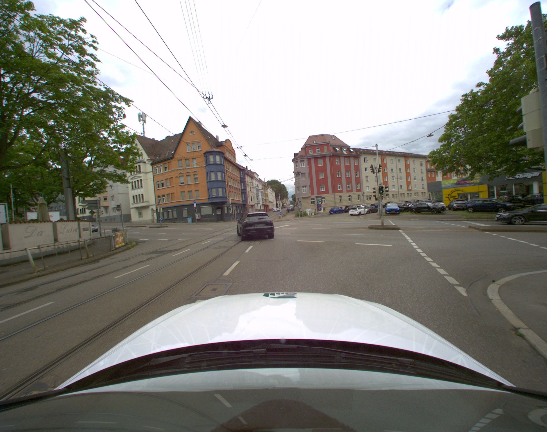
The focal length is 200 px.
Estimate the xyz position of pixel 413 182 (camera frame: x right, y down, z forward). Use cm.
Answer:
(4468, -1031, 6730)

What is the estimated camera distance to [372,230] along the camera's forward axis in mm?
13827

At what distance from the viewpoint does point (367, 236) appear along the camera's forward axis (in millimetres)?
11888

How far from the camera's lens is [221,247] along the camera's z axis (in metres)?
9.76

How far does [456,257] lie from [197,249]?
1029 centimetres

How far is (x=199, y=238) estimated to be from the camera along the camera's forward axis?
14737 millimetres

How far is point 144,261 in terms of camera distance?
812 cm

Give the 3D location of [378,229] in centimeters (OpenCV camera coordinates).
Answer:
(696, 102, 1404)

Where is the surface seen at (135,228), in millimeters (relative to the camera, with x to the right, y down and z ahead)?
(-20708, 1981, 29857)

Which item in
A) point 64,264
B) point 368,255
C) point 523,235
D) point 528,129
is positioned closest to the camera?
point 528,129

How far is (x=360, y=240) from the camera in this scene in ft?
34.5

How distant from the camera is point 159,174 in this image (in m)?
45.5

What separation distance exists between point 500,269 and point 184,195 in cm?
4569

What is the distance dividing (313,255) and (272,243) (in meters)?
3.10

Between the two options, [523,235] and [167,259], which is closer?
[167,259]

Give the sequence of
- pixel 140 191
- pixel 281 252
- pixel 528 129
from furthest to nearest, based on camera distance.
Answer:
pixel 140 191 > pixel 281 252 > pixel 528 129

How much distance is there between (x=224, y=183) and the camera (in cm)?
4257

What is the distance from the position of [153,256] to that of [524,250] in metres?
14.4

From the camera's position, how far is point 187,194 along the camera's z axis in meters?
43.0

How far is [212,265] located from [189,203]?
132 ft

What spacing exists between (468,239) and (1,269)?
20746 mm

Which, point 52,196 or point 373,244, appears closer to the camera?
point 373,244

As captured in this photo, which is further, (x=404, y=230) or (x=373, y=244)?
(x=404, y=230)
